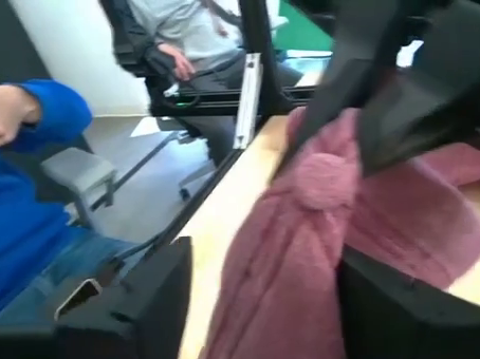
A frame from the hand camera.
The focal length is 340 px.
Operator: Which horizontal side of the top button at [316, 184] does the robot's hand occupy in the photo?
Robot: Left
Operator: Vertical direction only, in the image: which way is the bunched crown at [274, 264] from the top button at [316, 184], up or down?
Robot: Down
